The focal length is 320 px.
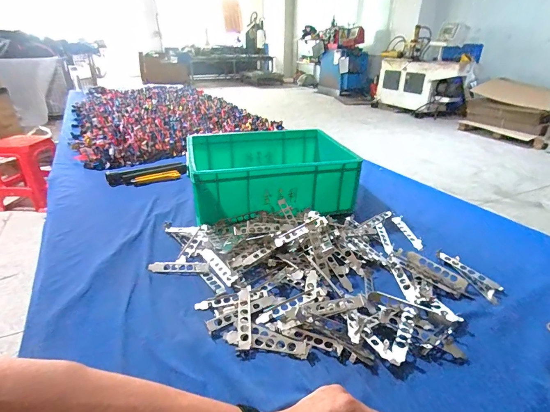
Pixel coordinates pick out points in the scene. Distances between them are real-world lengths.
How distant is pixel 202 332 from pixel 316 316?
17.2cm

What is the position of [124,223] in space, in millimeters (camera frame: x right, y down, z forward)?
(-360, 43, 779)

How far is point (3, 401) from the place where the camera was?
204 mm

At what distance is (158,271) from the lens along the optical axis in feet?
2.03

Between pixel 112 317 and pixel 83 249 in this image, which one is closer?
pixel 112 317

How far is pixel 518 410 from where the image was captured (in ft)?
1.28

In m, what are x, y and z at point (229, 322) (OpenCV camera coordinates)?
(-0.069, 0.179, 0.497)

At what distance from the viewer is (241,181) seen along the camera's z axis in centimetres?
72.9

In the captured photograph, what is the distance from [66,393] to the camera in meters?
0.23

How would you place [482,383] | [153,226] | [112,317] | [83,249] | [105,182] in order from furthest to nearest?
[105,182] > [153,226] > [83,249] > [112,317] > [482,383]

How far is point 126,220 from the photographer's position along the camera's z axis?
2.595 feet

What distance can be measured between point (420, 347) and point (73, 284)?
57.9cm

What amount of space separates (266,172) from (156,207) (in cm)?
33.3

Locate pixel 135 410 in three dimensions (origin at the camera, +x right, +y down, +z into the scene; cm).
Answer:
(-10.8, 15.9, 25.2)

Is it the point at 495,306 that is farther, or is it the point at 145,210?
the point at 145,210

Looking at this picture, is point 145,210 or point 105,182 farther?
point 105,182

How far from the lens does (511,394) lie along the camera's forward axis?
1.330 feet

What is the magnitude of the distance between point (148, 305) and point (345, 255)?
37.7 cm

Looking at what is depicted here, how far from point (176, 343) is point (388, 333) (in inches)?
12.20

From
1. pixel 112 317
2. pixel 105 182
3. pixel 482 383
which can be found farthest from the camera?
pixel 105 182

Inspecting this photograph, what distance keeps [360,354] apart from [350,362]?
19 mm

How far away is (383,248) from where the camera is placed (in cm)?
70.0

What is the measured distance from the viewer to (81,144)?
1337mm
